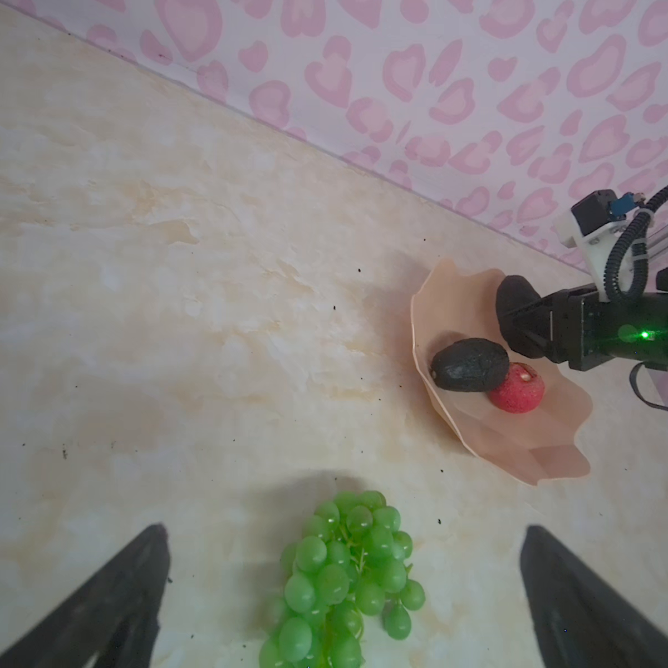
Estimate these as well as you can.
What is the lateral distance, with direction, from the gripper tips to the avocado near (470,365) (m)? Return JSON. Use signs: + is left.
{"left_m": -0.133}
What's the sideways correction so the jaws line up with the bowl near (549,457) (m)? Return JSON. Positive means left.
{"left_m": -0.216}
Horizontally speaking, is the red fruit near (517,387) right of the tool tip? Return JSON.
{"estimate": true}
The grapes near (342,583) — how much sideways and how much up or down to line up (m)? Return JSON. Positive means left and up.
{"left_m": 0.000, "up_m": -0.126}
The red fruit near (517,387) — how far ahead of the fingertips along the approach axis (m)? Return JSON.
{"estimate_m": 0.277}
